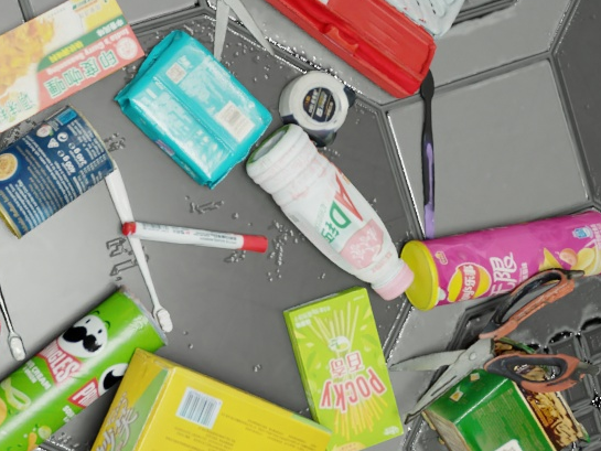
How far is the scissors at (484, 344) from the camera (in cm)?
97.1
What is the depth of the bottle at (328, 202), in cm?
98.6
